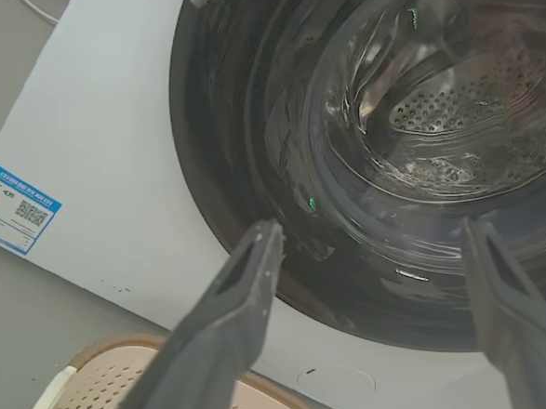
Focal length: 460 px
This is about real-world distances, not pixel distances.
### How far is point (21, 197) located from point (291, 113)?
31.7 centimetres

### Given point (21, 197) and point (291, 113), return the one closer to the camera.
Point (291, 113)

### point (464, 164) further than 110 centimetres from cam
No

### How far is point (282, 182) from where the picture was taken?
43.6 centimetres

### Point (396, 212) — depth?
48.9 centimetres

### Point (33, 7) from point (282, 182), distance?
76.4 centimetres

